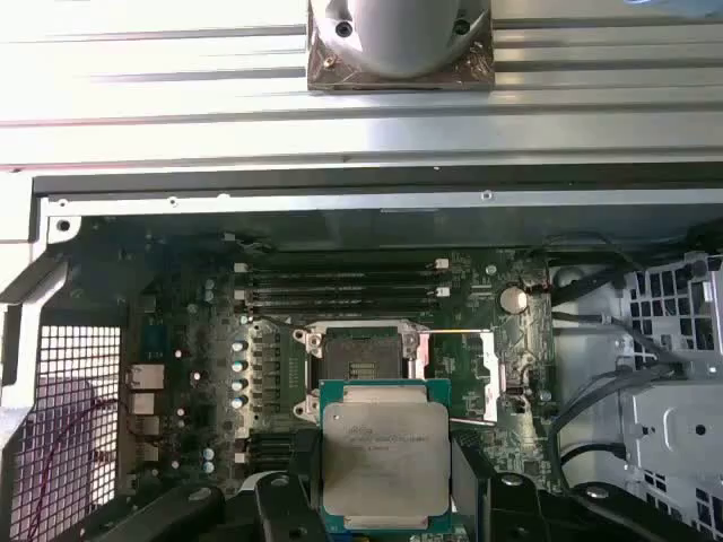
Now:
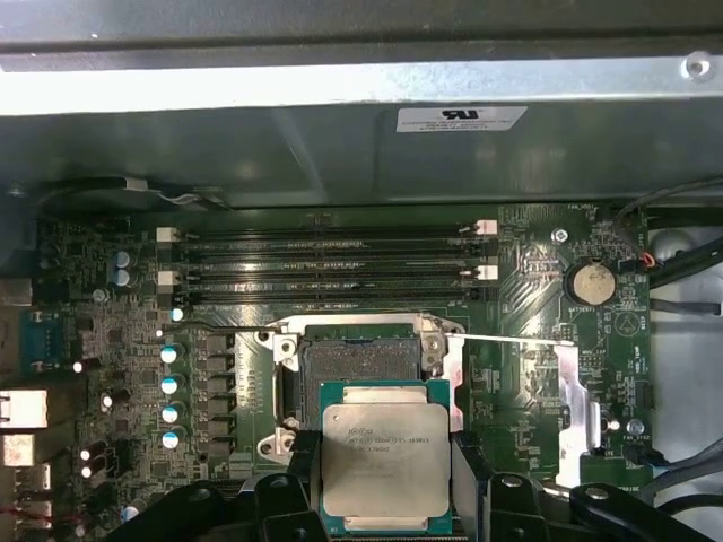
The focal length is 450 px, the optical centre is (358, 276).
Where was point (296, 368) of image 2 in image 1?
[320, 356]
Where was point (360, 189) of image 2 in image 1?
[363, 240]
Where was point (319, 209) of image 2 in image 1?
[336, 253]
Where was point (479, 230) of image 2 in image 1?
[437, 265]
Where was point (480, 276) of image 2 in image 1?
[438, 294]
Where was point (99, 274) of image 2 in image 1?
[192, 294]
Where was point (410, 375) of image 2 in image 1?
[395, 361]
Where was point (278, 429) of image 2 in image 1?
[308, 397]
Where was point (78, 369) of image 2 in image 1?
[178, 355]
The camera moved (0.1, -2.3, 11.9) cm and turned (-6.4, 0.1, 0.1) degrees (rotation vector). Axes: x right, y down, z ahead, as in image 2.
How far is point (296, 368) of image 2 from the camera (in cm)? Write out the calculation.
Match in image 1: (320, 356)
Lens distortion: small
Without the rotation = (320, 356) rotated by (6.4, -0.1, -0.1) degrees = (320, 305)
Parallax in y = 305 - 368 = -63 px
Pixels from centre = 305 - 276 = 29 px
Depth = (focal length * move down - pixels from centre * move ahead) / parallax = (450 * (-2.3) - 29 * 11.9) / (-63) = (-1035 - 345.1) / (-63) = -1380.1 / (-63) = 21.9 cm
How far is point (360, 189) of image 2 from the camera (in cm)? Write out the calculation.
Match in image 1: (363, 240)
Lens distortion: small
Without the rotation = (363, 240) rotated by (6.4, -0.1, -0.1) degrees = (362, 189)
Parallax in x = 362 - 360 = 2 px, too small to triangulate
Depth ~ 18.6 cm
